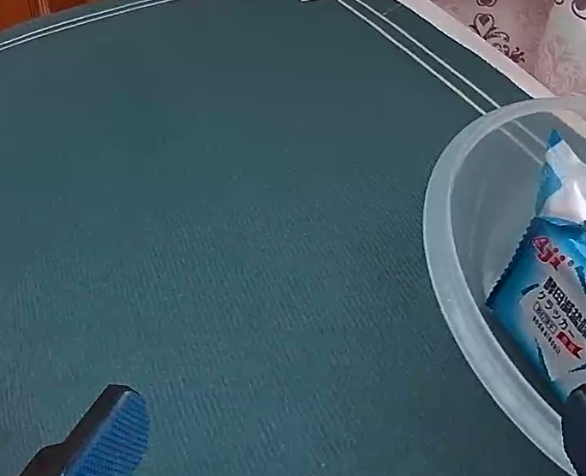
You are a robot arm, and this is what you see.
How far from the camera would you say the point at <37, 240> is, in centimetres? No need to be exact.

Looks like 23 centimeters.

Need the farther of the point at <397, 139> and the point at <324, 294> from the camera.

The more distant is the point at <397, 139>.

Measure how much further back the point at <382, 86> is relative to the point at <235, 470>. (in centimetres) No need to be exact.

Roughly 15 centimeters farther from the camera.

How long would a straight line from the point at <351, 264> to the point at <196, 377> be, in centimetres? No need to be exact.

Just about 8 centimeters.

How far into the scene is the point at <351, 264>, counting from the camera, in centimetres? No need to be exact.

Roughly 21 centimeters.

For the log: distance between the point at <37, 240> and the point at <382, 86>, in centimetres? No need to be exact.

I'd say 21 centimeters.

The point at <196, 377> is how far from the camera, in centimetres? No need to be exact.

Depth: 18 centimeters.

